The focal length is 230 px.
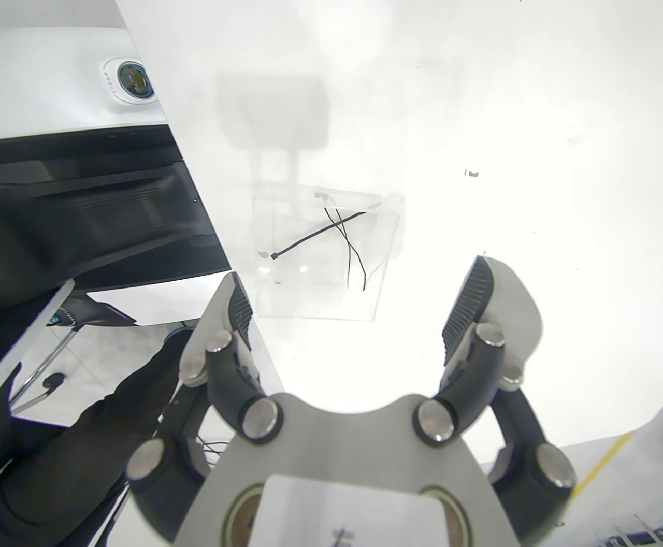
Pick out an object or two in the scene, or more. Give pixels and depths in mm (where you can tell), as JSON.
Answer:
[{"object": "white counter", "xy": [465, 103], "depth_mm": 162}, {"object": "clear tray", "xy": [311, 303]}, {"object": "black zip tie", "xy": [304, 239]}]

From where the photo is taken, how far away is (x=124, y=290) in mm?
524

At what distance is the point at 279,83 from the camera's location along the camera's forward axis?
0.479 feet

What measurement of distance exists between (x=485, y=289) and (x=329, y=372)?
0.795 ft

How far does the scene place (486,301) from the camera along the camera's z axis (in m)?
0.07

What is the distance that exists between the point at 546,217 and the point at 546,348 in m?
0.18

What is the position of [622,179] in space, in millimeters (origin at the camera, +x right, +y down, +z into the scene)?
(233, -66, 199)

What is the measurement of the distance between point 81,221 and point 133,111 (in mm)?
225

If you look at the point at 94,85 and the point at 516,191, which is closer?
the point at 516,191

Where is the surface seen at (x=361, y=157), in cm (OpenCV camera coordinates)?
(0.8, -7.3, 17.1)

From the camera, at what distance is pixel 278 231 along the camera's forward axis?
0.616ft

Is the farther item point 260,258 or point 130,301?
point 130,301

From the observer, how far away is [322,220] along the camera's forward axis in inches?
7.43

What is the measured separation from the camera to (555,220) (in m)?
0.21

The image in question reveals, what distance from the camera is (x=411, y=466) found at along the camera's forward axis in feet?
0.17

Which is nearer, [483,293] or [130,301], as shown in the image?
[483,293]

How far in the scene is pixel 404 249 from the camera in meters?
0.21

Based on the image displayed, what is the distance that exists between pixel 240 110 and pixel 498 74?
0.17 metres
